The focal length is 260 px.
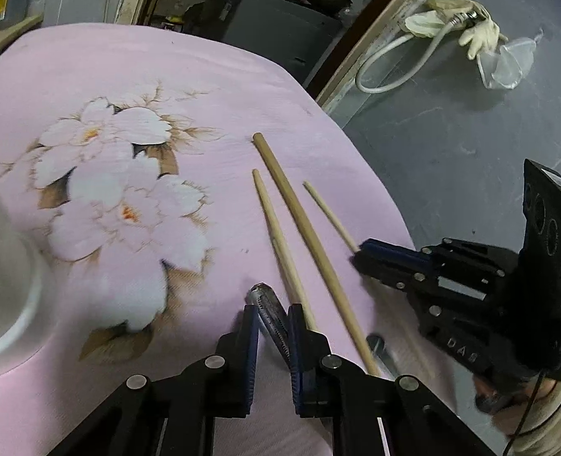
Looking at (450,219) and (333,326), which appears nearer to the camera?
(333,326)

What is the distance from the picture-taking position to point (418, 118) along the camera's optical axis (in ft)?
2.229

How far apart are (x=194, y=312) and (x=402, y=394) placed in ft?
0.306

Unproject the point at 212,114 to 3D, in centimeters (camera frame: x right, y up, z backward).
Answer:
(-5.8, 10.1, -20.4)

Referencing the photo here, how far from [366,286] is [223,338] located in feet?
0.384

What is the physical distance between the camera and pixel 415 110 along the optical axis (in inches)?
26.93

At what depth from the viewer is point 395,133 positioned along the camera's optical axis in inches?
29.85

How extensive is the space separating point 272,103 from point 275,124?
0.047m

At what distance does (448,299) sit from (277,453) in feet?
0.400

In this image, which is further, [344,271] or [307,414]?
[344,271]

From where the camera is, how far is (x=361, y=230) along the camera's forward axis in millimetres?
203

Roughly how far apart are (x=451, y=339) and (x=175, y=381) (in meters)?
0.129

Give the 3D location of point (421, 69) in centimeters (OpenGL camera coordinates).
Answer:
(47.0, 53.4, -63.2)

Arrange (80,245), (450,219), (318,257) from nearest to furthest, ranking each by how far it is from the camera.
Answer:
(80,245), (318,257), (450,219)

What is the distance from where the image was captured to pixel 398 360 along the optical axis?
0.152 metres

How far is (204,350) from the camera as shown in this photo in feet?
0.334

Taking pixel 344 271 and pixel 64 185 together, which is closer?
pixel 64 185

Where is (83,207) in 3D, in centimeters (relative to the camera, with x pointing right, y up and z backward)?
(-10.2, 1.3, -10.4)

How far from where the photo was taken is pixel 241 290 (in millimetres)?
129

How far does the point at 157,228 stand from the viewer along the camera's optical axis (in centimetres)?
12.2

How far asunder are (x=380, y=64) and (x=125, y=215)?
920 millimetres

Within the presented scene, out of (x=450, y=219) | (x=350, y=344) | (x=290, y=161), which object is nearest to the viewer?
(x=350, y=344)

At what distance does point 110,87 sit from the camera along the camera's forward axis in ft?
0.528
